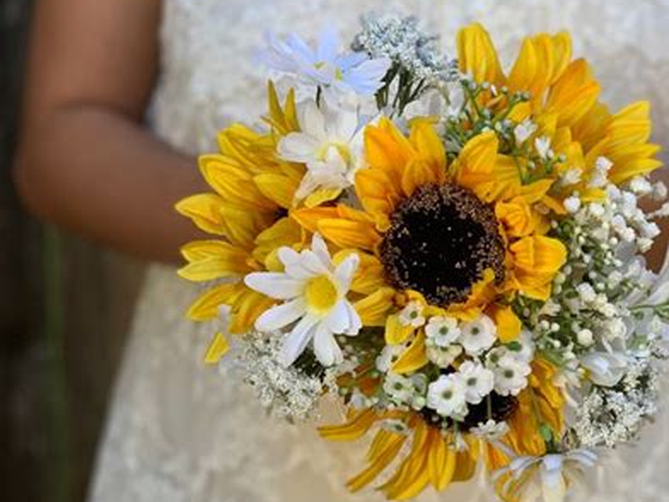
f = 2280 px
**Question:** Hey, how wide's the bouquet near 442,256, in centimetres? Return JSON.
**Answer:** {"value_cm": 21.1}

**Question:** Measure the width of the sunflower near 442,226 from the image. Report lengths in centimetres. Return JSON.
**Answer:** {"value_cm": 11.0}

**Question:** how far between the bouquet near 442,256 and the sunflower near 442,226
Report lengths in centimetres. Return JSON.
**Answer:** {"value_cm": 1.3}

